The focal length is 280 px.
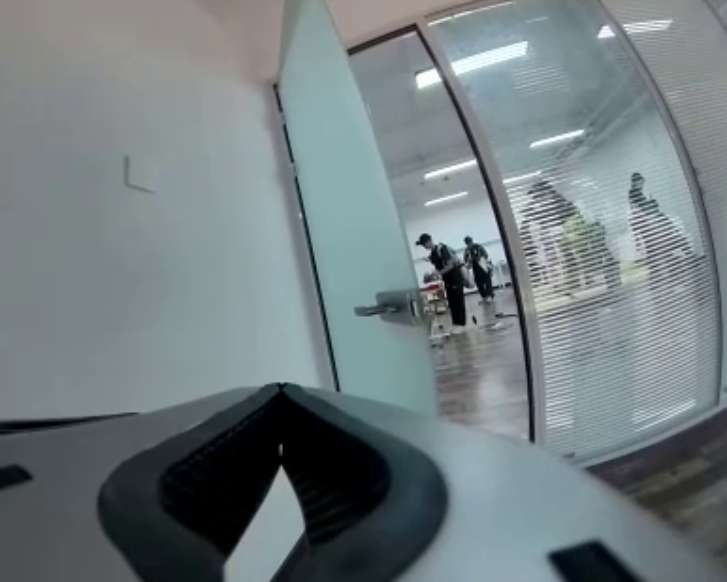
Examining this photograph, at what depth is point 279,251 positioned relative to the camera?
1.246 m

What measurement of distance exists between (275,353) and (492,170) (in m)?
1.207

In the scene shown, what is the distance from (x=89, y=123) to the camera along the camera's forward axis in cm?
37.7

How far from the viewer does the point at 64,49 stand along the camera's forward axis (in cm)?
27.2

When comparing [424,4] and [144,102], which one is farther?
[424,4]

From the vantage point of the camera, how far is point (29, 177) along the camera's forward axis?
26.2 centimetres

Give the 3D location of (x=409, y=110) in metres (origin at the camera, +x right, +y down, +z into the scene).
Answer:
(0.279, -0.901, 1.303)

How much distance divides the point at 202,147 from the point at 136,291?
57.8 cm

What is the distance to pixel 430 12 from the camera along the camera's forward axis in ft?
3.767

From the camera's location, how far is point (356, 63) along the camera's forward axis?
1285 millimetres

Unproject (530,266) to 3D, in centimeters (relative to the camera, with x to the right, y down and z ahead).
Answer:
(72.8, -8.6, 122.0)

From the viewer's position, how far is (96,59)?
1.195 ft

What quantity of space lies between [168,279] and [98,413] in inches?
14.14

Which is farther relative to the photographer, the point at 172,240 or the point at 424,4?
the point at 424,4

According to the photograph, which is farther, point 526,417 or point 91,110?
point 526,417

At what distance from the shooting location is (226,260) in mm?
861

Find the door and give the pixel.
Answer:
(351, 232)

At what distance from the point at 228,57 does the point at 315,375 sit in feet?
5.537
